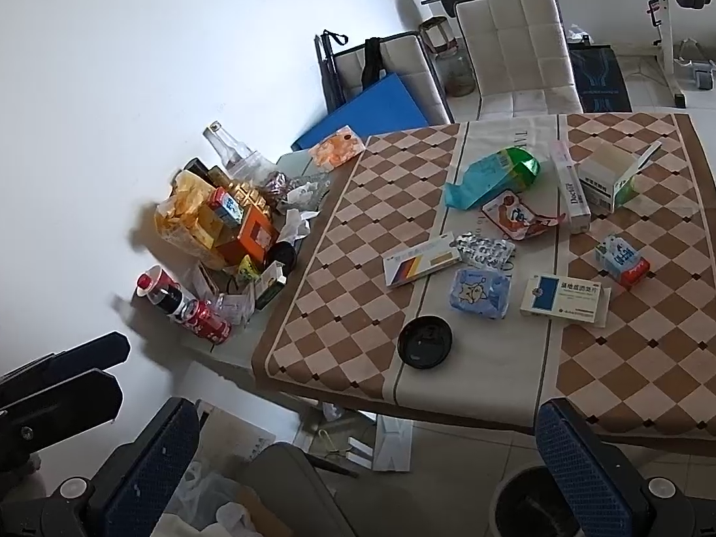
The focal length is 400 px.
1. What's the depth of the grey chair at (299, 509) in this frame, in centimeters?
83.4 cm
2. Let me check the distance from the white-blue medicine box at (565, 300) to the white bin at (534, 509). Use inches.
26.4 in
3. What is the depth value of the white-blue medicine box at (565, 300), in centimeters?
55.2 cm
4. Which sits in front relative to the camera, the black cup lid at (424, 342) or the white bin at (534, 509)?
the black cup lid
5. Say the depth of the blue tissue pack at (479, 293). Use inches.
24.2 in
